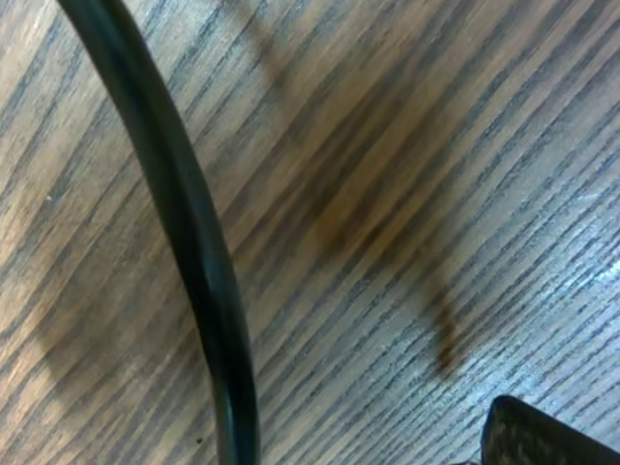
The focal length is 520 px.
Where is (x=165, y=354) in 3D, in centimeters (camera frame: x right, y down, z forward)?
(-3.4, 2.8, 11.7)

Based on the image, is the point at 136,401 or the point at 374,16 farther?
the point at 136,401

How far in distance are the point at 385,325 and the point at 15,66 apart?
0.302 ft

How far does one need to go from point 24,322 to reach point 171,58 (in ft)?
0.236

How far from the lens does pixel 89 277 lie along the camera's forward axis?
4.38 inches

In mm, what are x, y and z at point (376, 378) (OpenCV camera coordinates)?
(14, 32, 117)

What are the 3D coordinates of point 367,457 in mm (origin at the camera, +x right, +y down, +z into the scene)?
(13, 52, 125)

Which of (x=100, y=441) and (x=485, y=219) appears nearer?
(x=485, y=219)

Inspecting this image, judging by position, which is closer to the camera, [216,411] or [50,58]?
[50,58]

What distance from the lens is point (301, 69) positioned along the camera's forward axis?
95 mm

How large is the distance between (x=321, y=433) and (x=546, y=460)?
52 millimetres

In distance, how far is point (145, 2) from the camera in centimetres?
9.2

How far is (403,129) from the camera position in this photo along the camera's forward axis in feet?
0.324

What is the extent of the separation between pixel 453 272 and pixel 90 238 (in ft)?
0.248

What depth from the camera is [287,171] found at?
0.102m

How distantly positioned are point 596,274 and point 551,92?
0.118 ft

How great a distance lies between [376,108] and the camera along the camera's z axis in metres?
0.097

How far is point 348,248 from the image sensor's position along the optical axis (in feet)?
0.351

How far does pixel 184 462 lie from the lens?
5.04 inches

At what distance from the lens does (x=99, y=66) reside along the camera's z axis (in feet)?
0.306

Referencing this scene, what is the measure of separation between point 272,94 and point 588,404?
91mm
